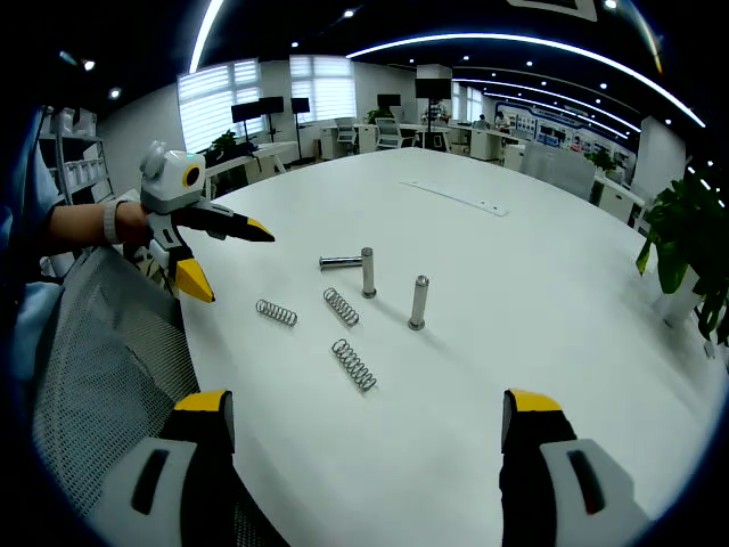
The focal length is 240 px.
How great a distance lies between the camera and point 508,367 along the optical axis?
0.192 m

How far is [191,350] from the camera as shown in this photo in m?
0.216

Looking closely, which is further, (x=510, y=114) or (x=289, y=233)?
(x=510, y=114)

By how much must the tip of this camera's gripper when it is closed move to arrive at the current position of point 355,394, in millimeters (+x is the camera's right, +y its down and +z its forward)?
(-15, 32, 61)

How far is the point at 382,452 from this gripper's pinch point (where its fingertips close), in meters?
0.068

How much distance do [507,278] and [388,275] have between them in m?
0.165

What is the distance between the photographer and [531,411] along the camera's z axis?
7.0 cm

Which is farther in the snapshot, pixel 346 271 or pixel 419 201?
pixel 419 201

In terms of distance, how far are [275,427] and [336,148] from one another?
4.783 metres

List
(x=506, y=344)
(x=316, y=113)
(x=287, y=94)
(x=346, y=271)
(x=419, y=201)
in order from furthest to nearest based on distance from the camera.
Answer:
1. (x=316, y=113)
2. (x=287, y=94)
3. (x=419, y=201)
4. (x=346, y=271)
5. (x=506, y=344)

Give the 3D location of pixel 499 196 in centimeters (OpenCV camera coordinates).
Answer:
(34.8, -23.0, 54.8)

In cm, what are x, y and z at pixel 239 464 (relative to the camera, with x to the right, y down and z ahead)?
(-10.3, 14.6, 13.1)

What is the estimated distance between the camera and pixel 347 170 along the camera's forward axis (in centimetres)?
75.0

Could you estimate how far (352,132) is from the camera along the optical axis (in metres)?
3.610

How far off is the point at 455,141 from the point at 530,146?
4.688m

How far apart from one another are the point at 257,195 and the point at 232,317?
1.620ft

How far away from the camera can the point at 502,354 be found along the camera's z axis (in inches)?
8.04

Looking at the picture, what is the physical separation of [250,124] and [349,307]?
4.730m

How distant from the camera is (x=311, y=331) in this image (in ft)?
0.791

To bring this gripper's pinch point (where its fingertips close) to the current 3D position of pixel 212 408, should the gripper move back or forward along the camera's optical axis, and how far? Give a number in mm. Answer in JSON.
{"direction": "back", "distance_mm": 52}

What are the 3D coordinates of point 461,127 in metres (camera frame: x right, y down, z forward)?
(1.978, -3.314, 4.089)

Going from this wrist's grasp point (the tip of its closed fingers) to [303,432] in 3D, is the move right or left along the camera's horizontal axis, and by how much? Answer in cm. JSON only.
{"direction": "left", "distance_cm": 5.6}

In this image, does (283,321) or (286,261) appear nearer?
(283,321)

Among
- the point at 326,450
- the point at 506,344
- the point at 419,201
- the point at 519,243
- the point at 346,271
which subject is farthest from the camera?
the point at 419,201

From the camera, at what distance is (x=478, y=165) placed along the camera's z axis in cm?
84.7

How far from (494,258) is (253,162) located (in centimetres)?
278.3

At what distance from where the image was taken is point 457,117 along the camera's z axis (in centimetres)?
531.7
